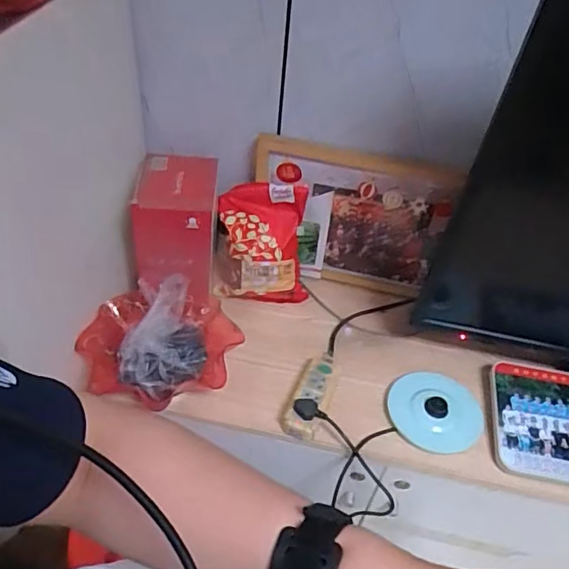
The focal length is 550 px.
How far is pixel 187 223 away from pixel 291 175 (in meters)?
0.212

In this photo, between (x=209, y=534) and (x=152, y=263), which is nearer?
(x=209, y=534)

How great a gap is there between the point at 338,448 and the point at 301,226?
1.336 ft

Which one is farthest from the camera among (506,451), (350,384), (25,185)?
(350,384)

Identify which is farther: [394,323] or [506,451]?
[394,323]

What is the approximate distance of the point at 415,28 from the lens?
0.836 meters

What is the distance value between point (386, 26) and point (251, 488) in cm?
73.9

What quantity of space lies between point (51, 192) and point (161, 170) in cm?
30.7

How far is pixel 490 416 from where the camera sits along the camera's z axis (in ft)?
2.911

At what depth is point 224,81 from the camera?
3.452ft

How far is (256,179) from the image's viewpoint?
998mm

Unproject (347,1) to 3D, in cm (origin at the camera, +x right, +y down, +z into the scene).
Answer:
(8.7, -38.9, 77.2)

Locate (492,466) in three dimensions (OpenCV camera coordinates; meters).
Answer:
(0.320, 0.281, 0.836)

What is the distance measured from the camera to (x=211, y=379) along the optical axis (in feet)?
2.788

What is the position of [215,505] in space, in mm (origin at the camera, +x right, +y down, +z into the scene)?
(-40, 129, 312)

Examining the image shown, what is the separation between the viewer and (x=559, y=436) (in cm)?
86.7

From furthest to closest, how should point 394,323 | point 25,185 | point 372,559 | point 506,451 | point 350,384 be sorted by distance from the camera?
point 394,323
point 350,384
point 506,451
point 25,185
point 372,559

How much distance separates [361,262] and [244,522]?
80.2 cm

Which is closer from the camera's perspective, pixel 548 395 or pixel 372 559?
pixel 372 559

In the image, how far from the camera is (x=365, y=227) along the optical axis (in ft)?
3.304

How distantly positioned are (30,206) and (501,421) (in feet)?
2.493

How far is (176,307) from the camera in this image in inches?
34.01

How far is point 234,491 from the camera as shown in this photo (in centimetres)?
31.5
